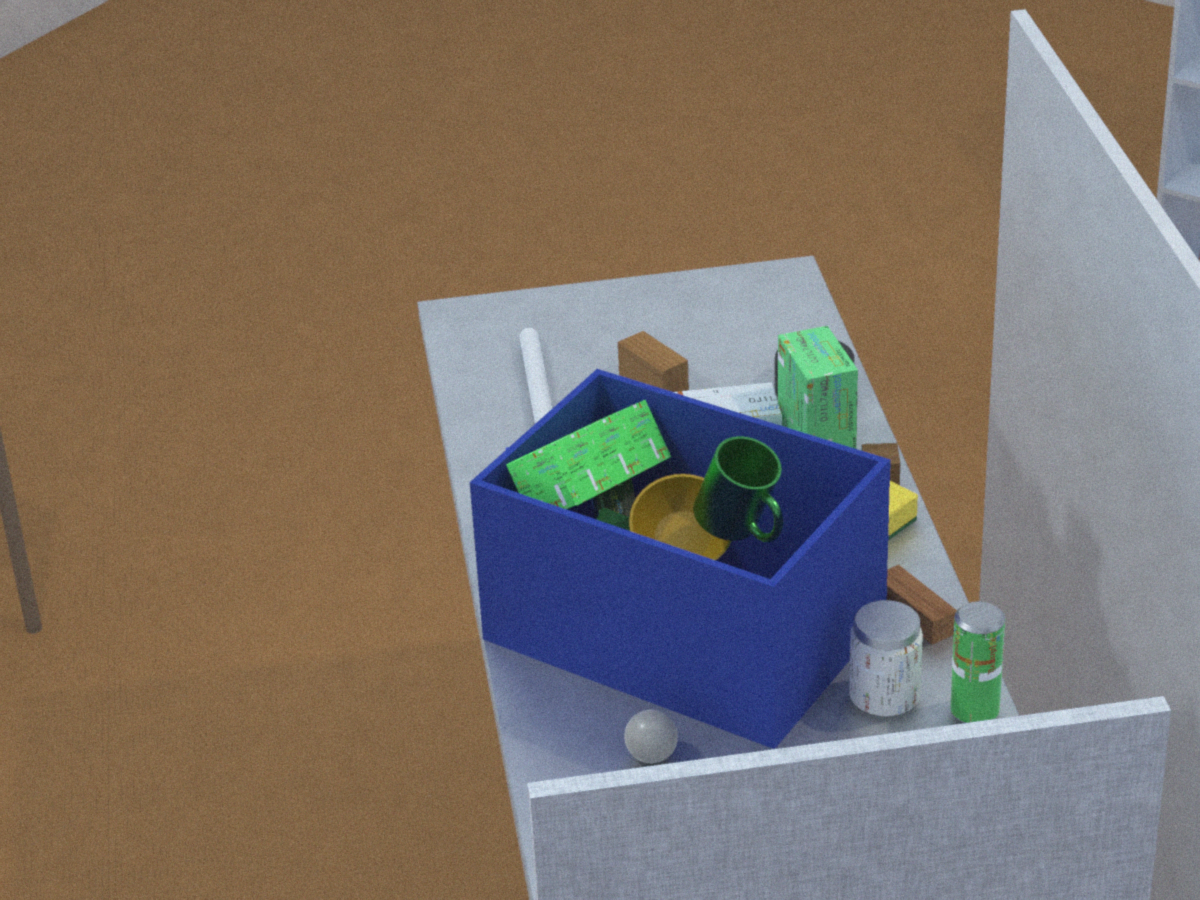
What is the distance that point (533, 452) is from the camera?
2824 mm

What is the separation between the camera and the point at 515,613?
2893 mm

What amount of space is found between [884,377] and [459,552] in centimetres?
95.3

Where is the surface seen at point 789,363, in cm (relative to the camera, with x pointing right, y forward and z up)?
(22.9, 312.2, 10.4)

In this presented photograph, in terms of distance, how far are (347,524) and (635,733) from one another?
201.1cm

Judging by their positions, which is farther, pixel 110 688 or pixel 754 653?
pixel 110 688

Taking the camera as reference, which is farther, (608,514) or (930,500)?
(930,500)

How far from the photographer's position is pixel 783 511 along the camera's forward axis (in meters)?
2.940

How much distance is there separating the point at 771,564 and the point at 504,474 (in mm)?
347

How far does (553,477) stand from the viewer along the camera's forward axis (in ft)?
9.242

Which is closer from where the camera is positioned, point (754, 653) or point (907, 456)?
point (754, 653)

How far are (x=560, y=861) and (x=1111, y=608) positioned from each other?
1267 mm

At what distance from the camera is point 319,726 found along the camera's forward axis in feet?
13.842

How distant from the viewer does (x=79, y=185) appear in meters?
5.774

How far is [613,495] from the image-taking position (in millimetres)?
2951

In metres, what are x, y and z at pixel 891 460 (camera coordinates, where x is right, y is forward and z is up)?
(0.353, 3.129, -0.013)

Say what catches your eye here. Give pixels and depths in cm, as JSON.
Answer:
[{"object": "mug", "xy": [739, 491], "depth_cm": 276.5}]

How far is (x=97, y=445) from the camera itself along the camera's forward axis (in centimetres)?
491.9
